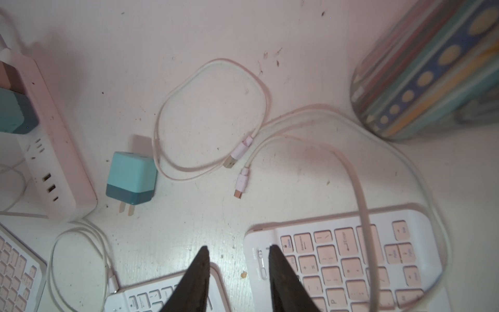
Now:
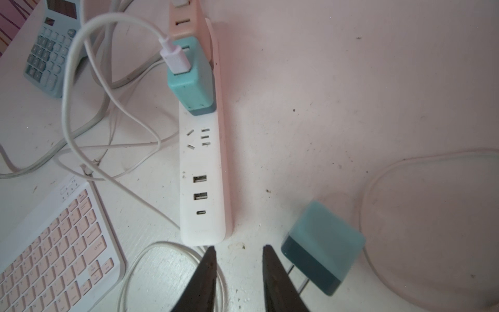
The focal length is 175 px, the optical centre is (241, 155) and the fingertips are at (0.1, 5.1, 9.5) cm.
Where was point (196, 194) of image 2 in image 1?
[48, 188]
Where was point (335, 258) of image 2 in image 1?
[132, 181]
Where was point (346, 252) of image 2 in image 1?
[137, 174]
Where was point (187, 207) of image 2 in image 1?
[46, 200]
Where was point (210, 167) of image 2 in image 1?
[50, 165]
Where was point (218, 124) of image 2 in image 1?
[45, 131]
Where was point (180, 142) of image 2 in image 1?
[25, 158]
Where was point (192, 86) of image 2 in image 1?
out of view
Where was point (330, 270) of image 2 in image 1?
[131, 190]
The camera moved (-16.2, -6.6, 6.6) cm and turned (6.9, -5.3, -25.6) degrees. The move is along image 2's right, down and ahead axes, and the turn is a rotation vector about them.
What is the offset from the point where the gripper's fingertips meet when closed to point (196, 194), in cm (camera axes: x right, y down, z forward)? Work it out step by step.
Match in image 1: (48, 188)
Lens distortion: small
Corrected for the turn = (48, 188) rotated by (-6.9, 5.3, 25.6) degrees = (80, 129)
Shift in x = 80 − 196 = -116 px
Pixels from centre = 80 − 241 = -161 px
Depth = (focal length × move right − pixels from centre × move ahead) / shift = (175 × (-16.2) − (-161) × 6.6) / (-116) = (-2835 − (-1062.6)) / (-116) = -1772.4 / (-116) = 15.3 cm
Right of the camera ≈ -3.9 cm
Down from the camera ≈ 3.1 cm
From the fingertips = (right, down, depth) − fingertips = (-3.9, 3.1, 15.3) − (0.1, 5.1, 9.5) = (-4.0, -2.0, 5.8) cm
Would the fingertips close on that exact spot? no
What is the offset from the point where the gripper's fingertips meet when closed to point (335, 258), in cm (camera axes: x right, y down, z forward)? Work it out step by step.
Match in image 1: (132, 181)
Lens distortion: small
Corrected for the turn = (132, 181) rotated by (-6.9, 5.3, 25.6) degrees = (147, 156)
Shift in x = 147 − 335 = -188 px
Pixels from centre = 147 − 241 = -94 px
Depth = (focal length × move right − pixels from centre × move ahead) / shift = (175 × (-16.2) − (-94) × 6.6) / (-188) = (-2835 − (-620.4)) / (-188) = -2214.6 / (-188) = 11.8 cm
Right of the camera ≈ 6.4 cm
Down from the camera ≈ 6.5 cm
From the fingertips = (right, down, depth) − fingertips = (6.4, 6.5, 11.8) − (0.1, 5.1, 9.5) = (6.3, 1.4, 2.3) cm
Would the fingertips close on that exact spot? no
